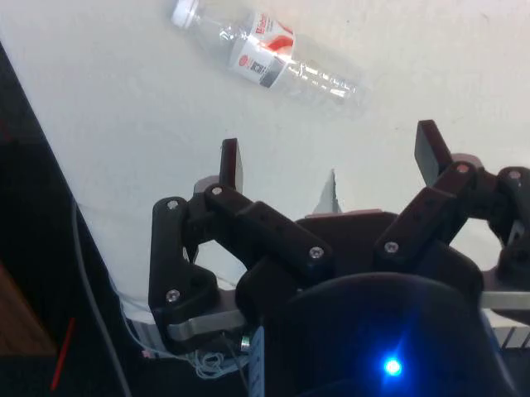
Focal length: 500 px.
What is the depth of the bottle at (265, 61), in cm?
49.2
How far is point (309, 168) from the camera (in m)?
0.692
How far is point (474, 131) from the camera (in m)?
0.648
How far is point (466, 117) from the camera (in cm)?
63.2
